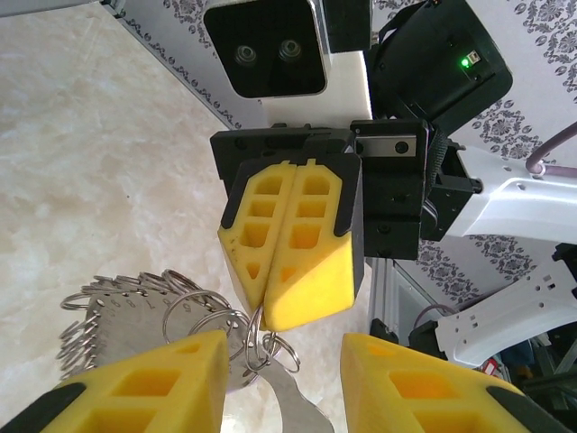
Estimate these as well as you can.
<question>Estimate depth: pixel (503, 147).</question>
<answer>The depth is 63.7 centimetres.</answer>
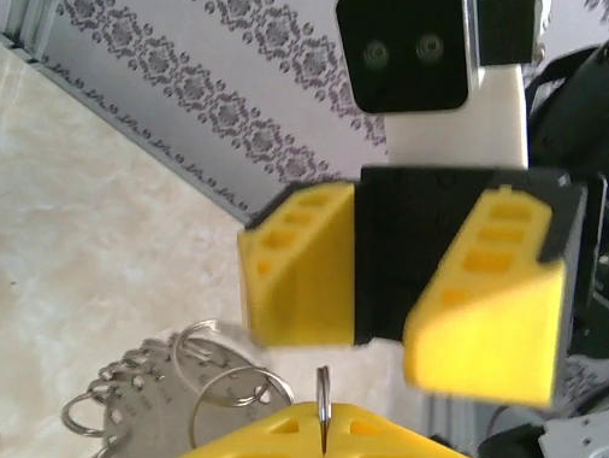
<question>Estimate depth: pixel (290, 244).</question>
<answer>The depth is 13.5 centimetres.</answer>
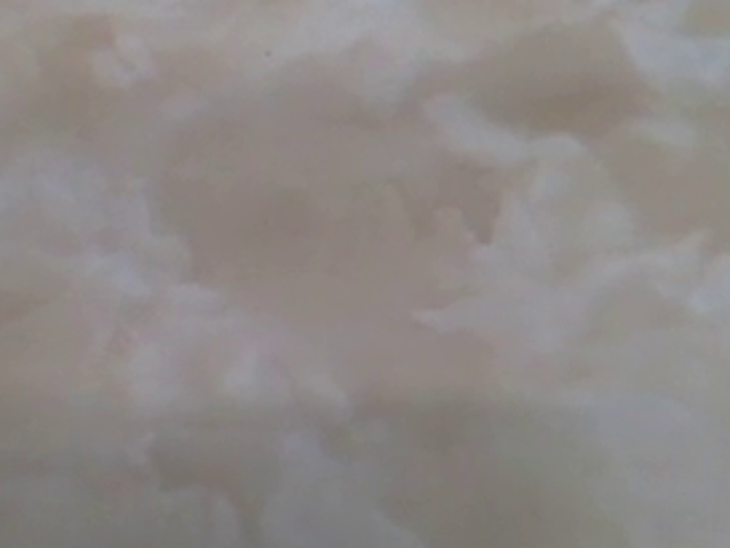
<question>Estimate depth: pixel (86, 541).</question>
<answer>The depth is 17.1 centimetres.</answer>
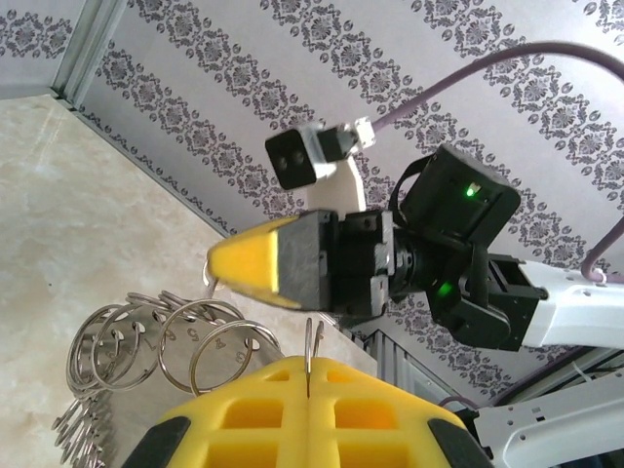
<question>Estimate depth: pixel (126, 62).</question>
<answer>The depth is 65.4 centimetres.</answer>
